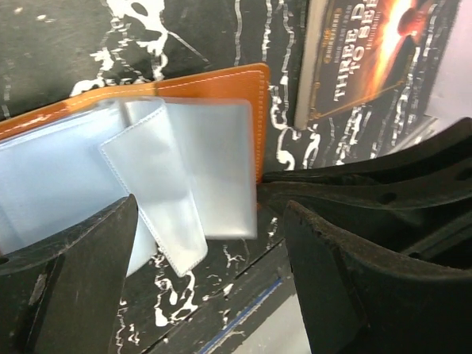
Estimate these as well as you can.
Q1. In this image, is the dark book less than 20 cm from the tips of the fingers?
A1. No

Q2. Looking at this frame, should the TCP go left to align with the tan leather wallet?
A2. No

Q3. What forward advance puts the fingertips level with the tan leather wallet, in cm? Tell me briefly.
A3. Approximately 5.4 cm.

